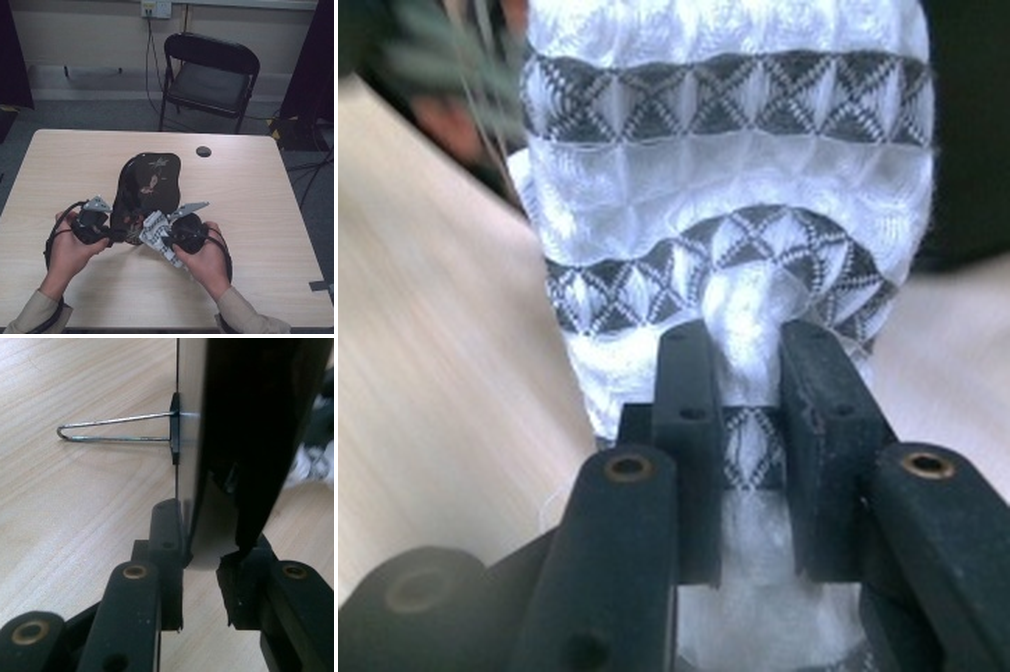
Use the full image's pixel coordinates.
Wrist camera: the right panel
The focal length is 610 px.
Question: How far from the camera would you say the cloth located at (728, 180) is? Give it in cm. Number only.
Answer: 9.9

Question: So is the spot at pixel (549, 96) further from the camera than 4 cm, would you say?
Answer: Yes.

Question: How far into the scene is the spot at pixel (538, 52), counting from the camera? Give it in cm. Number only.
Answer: 8.7

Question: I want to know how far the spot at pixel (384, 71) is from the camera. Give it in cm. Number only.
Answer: 12.4

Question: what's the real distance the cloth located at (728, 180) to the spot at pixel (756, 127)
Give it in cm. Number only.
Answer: 1.0

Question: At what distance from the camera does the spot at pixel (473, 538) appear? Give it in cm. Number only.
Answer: 14.8

